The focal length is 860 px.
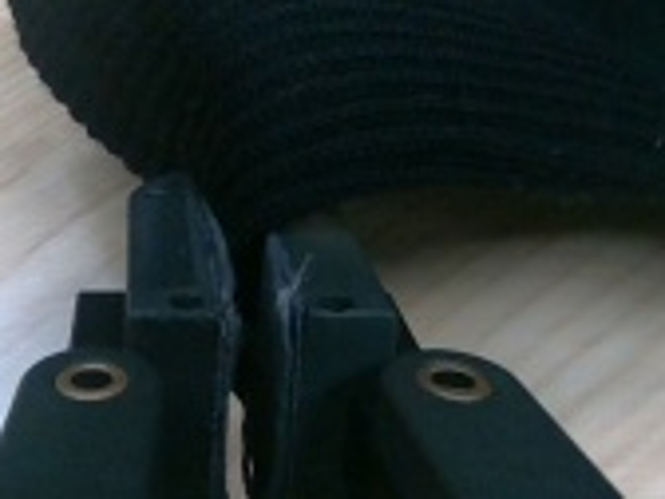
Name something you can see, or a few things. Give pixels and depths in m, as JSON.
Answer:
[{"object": "sock", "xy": [492, 41], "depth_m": 0.112}]

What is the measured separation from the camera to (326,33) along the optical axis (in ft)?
0.32

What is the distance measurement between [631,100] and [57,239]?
0.278 ft

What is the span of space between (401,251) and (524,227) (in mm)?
20

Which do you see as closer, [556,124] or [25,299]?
[556,124]

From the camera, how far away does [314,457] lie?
0.08m

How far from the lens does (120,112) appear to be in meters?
0.10

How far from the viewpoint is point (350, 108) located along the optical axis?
3.84 inches

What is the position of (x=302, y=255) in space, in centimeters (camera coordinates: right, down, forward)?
(-0.3, 0.1, 8.9)

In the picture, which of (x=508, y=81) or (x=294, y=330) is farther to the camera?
(x=508, y=81)

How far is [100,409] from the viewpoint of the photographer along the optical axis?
68 mm

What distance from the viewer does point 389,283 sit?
139mm

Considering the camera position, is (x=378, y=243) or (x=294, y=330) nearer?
(x=294, y=330)

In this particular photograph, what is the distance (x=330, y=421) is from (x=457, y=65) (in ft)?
0.15

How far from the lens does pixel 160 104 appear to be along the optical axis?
0.10 meters

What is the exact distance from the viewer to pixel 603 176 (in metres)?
0.11

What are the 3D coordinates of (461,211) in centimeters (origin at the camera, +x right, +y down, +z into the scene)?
(2.0, -0.6, 14.7)
